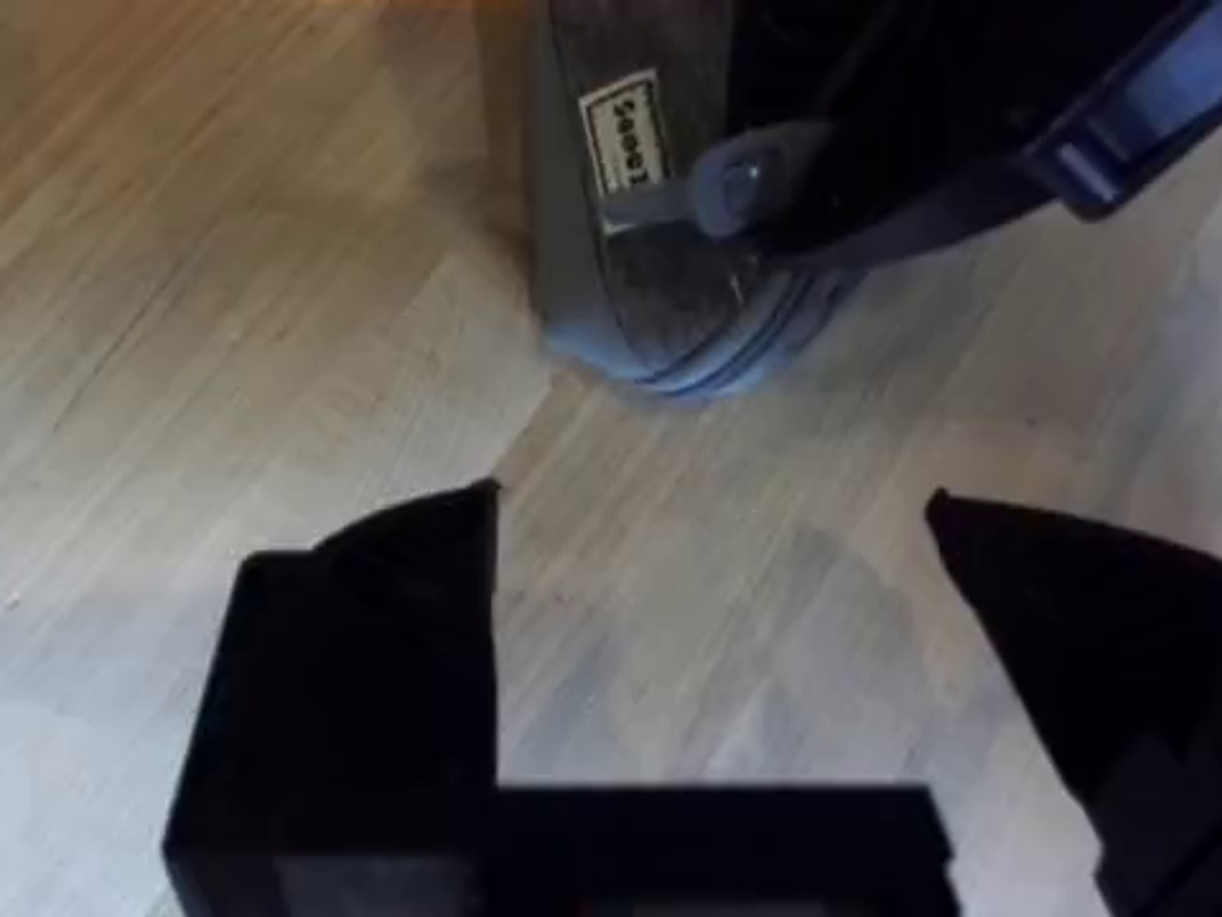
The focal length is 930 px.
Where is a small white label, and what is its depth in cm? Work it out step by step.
Position in the image: (622, 105)
Edge pixels: (586, 139), (659, 125)
Size in pixels = sqrt((659 - 586)**2 + (139 - 125)**2) = 74 px
True size ~ 1.8 cm
Depth = focal length * true size / size in pixels = 930 * 1.8 / 74 = 22.6 cm
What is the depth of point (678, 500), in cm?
25.6
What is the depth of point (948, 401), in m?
0.28
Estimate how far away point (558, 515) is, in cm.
24.8
